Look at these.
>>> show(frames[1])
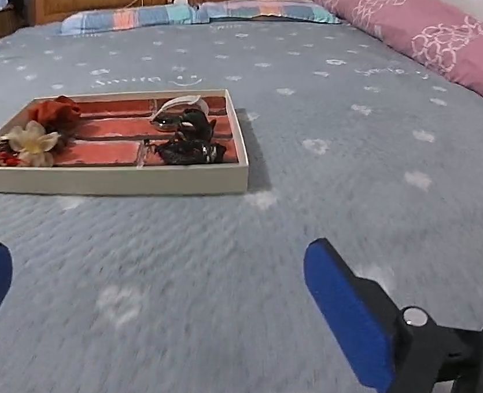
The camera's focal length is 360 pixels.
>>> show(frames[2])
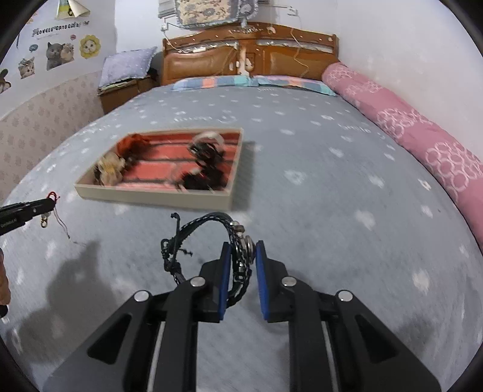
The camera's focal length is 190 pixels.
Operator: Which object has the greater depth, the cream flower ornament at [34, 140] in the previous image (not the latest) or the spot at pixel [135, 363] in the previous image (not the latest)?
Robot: The cream flower ornament at [34, 140] in the previous image (not the latest) is deeper.
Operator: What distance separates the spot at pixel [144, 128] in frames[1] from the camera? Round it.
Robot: I'd estimate 50 cm.
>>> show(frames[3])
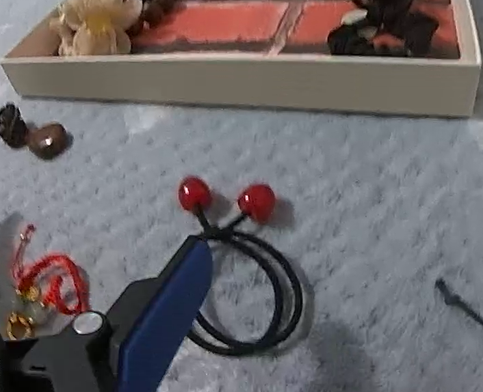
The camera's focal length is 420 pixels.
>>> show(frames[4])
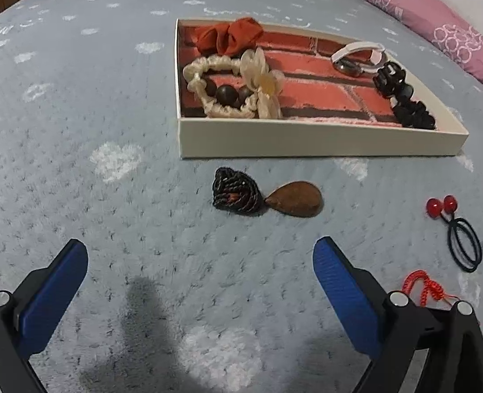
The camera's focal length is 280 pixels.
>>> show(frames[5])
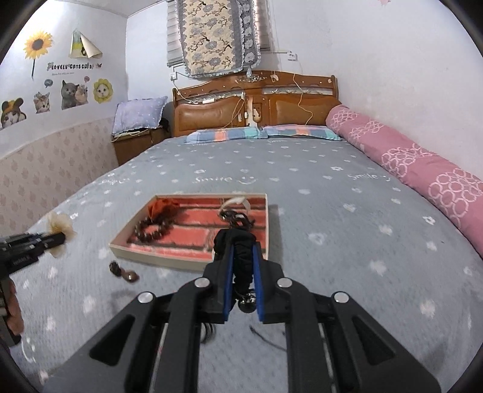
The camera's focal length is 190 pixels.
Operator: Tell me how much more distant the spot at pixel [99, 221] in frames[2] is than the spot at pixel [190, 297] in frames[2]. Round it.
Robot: Close to 18 cm.
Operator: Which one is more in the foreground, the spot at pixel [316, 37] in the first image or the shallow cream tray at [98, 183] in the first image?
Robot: The shallow cream tray at [98, 183] in the first image, I think.
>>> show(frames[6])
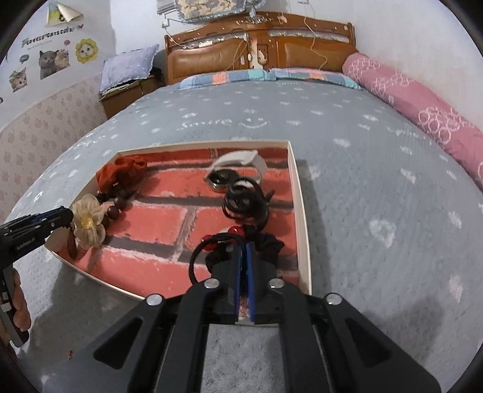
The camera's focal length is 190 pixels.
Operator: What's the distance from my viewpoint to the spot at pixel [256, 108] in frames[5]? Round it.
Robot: Depth: 169 cm.
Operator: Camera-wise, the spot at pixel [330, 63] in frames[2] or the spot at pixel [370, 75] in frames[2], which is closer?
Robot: Closer: the spot at pixel [370, 75] in frames[2]
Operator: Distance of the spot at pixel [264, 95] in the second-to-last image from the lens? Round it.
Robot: The spot at pixel [264, 95] in the second-to-last image sits about 168 cm away.
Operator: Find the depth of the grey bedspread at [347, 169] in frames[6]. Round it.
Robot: 26 cm from the camera.
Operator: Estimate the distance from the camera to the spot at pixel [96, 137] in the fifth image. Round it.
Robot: The spot at pixel [96, 137] in the fifth image sits about 145 cm away.
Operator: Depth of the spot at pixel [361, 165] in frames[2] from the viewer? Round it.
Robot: I'd estimate 36 cm.
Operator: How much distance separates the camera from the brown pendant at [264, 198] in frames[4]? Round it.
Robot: The brown pendant at [264, 198] in frames[4] sits about 18 cm away.
